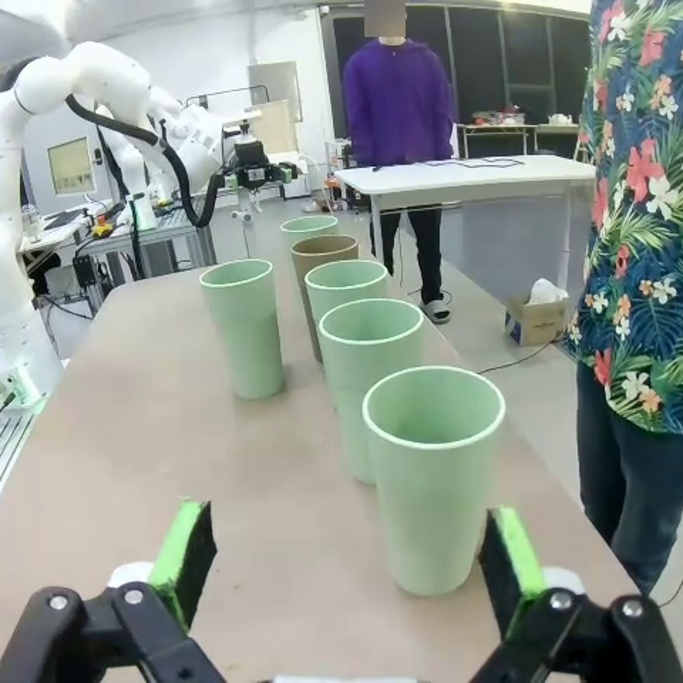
Before I do anything, I need to know how wide the mint cup at <433, 419> is. [centimeters] Leave out the unit.
7.5
What's the distance from my viewpoint to the mint cup at <433, 419>, in centimeters? Leave out the unit.
35.5
